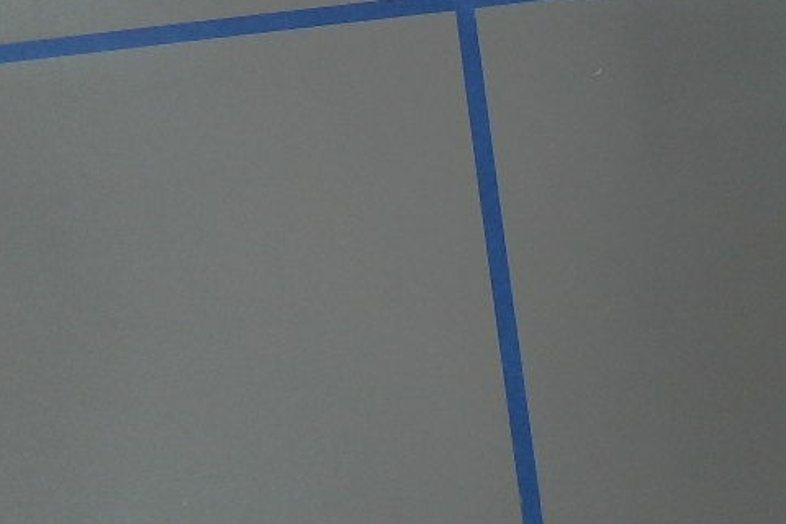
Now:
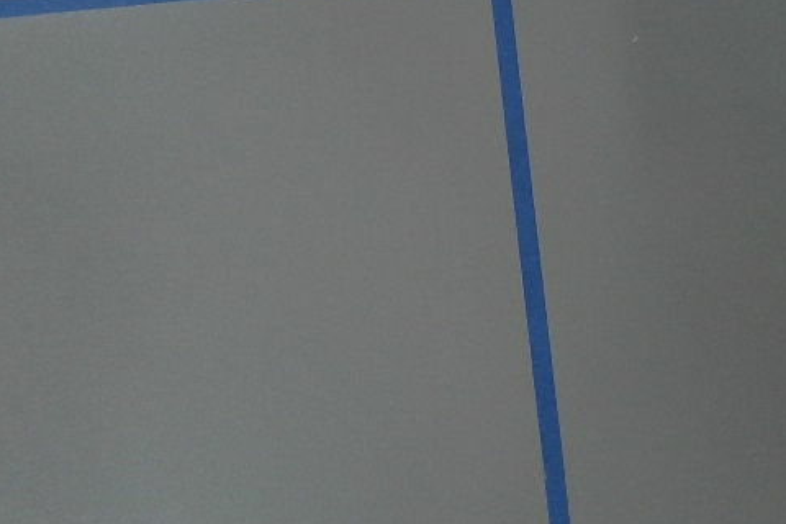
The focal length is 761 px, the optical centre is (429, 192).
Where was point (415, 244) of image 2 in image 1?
[390, 273]
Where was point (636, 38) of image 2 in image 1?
[597, 69]
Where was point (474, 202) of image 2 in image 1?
[445, 230]
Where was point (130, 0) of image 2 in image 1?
[110, 45]
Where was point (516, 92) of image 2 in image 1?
[484, 124]
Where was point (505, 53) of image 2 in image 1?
[472, 86]
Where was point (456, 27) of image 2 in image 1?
[424, 62]
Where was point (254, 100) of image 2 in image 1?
[232, 138]
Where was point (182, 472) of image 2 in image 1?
[169, 500]
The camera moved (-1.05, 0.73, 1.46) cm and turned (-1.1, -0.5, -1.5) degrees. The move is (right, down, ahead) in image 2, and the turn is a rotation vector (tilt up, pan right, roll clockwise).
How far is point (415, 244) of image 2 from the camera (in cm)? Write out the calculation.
Match in image 1: (390, 273)
Lens distortion: small
With the camera's turn undone = (390, 273) rotated by (1.1, 0.5, 1.5) degrees = (395, 257)
Disparity in x = 395 - 415 = -20 px
Pixels from centre = 395 - 429 = -34 px
Depth = (focal length * move right - pixels from centre * move ahead) / disparity = (761 * (-1.05) - (-34) * 1.46) / (-20) = (-799.05 - (-49.64)) / (-20) = -749.41 / (-20) = 37.5 cm
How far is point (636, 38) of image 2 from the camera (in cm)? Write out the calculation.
Match in image 1: (597, 69)
Lens distortion: small
With the camera's turn undone = (597, 69) rotated by (1.1, 0.5, 1.5) degrees = (608, 58)
Disparity in x = 608 - 636 = -28 px
Pixels from centre = 608 - 429 = 179 px
Depth = (focal length * move right - pixels from centre * move ahead) / disparity = (761 * (-1.05) - 179 * 1.46) / (-28) = (-799.05 - 261.34) / (-28) = -1060.39 / (-28) = 37.9 cm
